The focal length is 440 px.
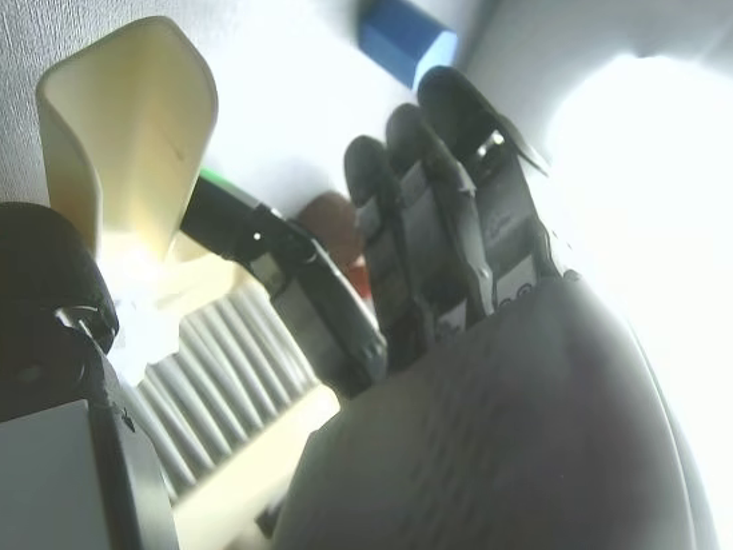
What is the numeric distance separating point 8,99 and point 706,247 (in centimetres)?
38.2

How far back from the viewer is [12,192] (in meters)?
0.136

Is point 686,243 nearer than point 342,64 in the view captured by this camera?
No

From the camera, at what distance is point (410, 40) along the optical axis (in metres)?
0.197

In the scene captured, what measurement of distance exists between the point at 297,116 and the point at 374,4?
0.062 metres

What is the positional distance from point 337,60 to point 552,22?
6.60 inches

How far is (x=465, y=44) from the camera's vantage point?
310mm

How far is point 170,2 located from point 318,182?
15.1cm

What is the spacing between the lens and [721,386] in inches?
14.55

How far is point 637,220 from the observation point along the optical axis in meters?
0.321

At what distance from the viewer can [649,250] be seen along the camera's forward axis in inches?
13.02

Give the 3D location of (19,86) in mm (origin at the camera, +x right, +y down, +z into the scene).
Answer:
(-88, -48, 119)

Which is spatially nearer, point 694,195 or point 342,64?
point 342,64

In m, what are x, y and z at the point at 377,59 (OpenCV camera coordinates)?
(0.005, -0.102, 0.213)

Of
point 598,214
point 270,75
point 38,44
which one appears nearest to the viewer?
point 38,44

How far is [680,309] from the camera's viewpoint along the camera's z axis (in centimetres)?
34.9

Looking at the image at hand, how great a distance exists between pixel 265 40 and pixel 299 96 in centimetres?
3.9

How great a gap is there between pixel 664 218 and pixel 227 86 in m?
0.300

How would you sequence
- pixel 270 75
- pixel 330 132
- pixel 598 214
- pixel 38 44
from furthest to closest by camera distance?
pixel 598 214 > pixel 330 132 > pixel 270 75 > pixel 38 44

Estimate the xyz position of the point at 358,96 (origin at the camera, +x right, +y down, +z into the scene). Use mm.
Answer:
(-4, -99, 249)

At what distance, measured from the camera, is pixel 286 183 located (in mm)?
255

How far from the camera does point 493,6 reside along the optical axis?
30.5cm
